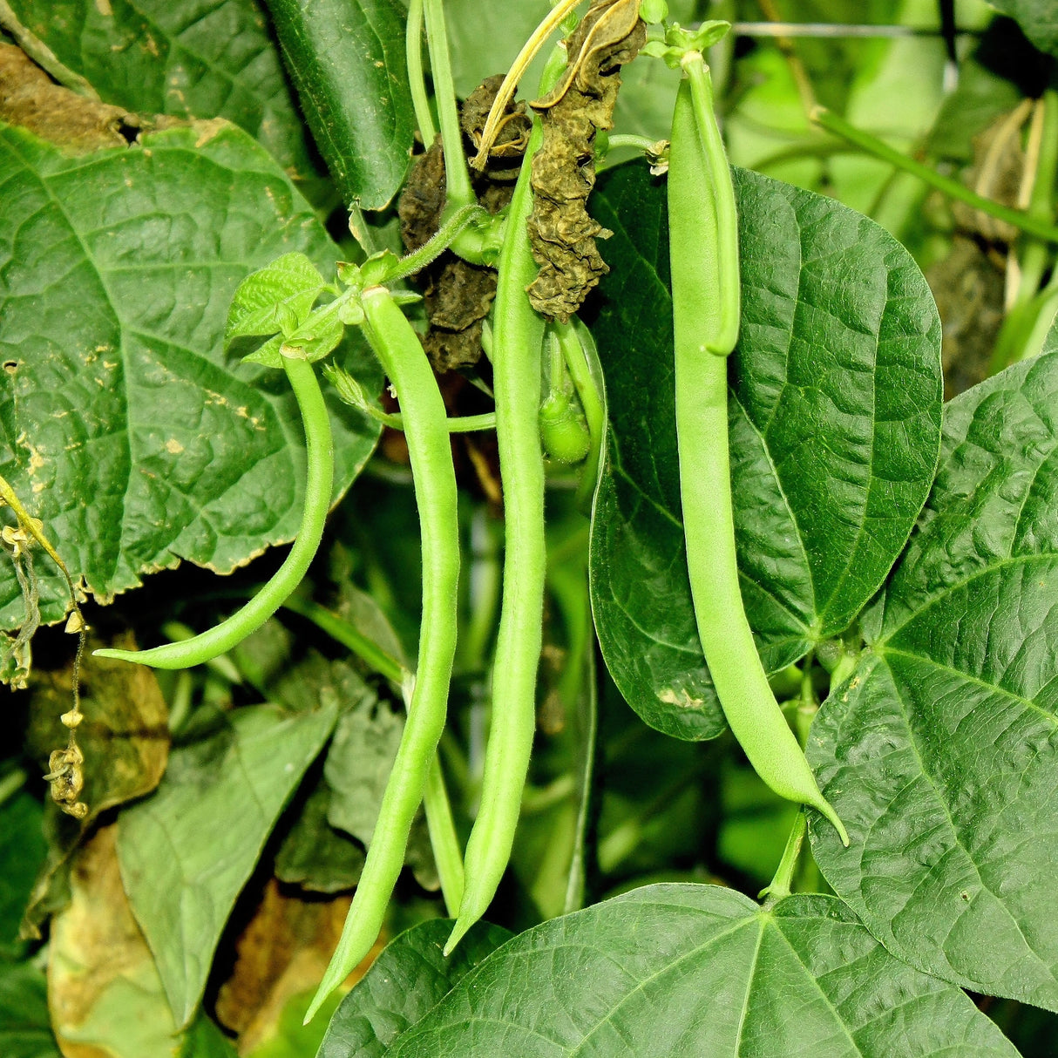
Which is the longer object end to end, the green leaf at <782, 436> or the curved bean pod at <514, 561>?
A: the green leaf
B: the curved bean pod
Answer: B: the curved bean pod
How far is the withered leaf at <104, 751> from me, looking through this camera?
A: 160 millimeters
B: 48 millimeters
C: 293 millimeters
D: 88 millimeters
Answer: C: 293 millimeters
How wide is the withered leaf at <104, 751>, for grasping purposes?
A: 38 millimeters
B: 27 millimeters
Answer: B: 27 millimeters
